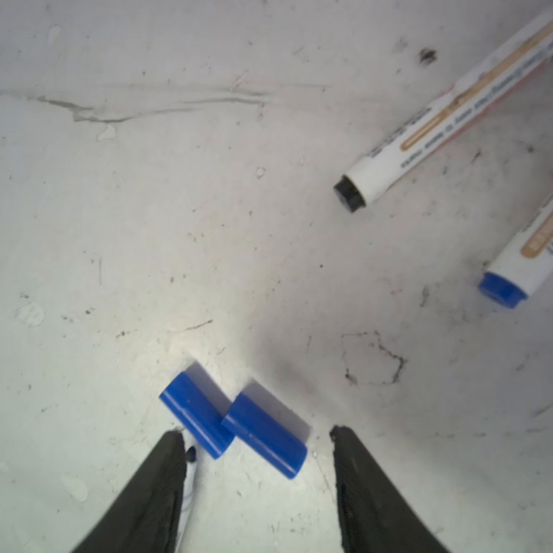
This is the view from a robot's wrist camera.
- does the tool need to go right to center on the blue pen cap at (494, 286)
True or false?
- True.
- From this vantage point, how far off is the blue pen cap at (494, 286)? Reply in plain English.
- Roughly 10.3 cm.
